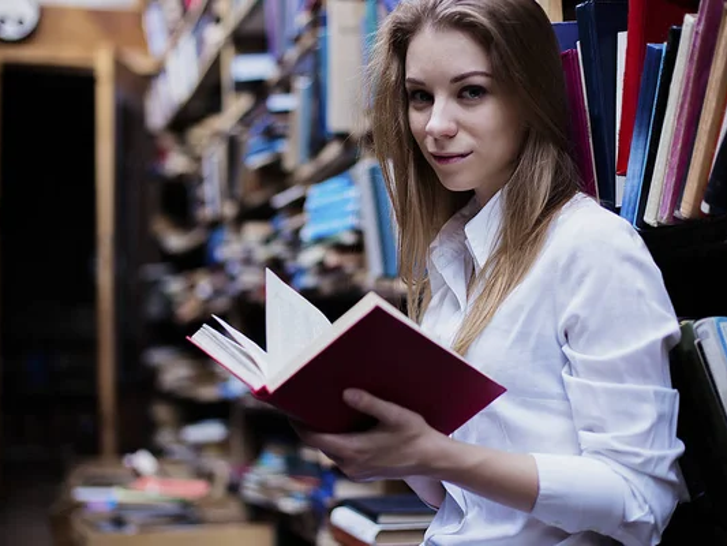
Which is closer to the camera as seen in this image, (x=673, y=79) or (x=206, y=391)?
(x=673, y=79)

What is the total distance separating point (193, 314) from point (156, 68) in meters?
1.71

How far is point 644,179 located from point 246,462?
9.73 ft

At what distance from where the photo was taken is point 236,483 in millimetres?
3577

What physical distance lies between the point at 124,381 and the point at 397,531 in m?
3.95

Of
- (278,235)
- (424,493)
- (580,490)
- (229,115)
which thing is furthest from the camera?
(229,115)

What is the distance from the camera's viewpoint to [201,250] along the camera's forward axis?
5.42m

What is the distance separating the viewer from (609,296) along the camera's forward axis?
3.31ft

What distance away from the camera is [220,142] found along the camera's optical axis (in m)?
4.24

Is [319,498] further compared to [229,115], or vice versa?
[229,115]

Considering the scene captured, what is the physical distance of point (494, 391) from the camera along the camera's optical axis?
0.98 metres

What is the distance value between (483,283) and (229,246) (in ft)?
9.37

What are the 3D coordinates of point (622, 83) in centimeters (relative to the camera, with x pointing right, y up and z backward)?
(32, 24, -127)

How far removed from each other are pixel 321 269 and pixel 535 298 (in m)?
1.63

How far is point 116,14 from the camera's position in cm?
564

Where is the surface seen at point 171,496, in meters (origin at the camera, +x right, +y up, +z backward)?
(-0.61, -0.71, -3.22)

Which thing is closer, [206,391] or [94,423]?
[206,391]

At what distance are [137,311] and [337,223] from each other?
10.7 ft

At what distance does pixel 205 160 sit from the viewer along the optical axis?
4525 mm

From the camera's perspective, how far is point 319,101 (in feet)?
8.62

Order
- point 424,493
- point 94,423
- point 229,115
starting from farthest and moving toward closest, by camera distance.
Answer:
1. point 94,423
2. point 229,115
3. point 424,493

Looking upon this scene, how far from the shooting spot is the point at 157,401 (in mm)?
5387

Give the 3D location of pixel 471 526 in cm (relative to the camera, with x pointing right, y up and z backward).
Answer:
(12, -28, -113)
